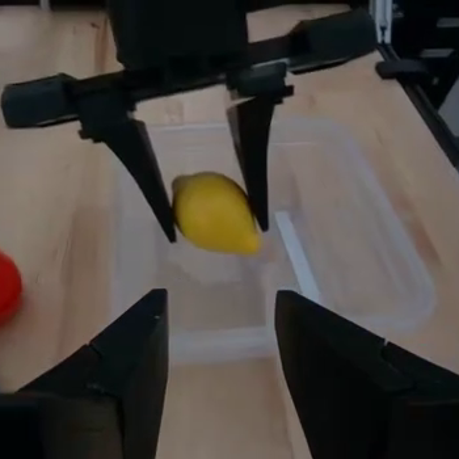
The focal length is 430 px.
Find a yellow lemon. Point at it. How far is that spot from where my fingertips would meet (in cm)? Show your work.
Where the fingertips would meet: at (224, 315), depth ≈ 11.0 cm
Yellow lemon: at (214, 214), depth ≈ 23.4 cm
Forward = object depth - fingertip depth = 23.4 - 11.0 = 12.4 cm
Right of the fingertips ≈ 0.6 cm
Down from the fingertips ≈ -3.4 cm
Total distance = sqrt(forward^2 + right^2 + down^2) = sqrt(12.4^2 + 0.6^2 + (-3.4)^2) = 12.9 cm
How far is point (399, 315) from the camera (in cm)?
29.3
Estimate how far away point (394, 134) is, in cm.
42.0
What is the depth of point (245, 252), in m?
0.245
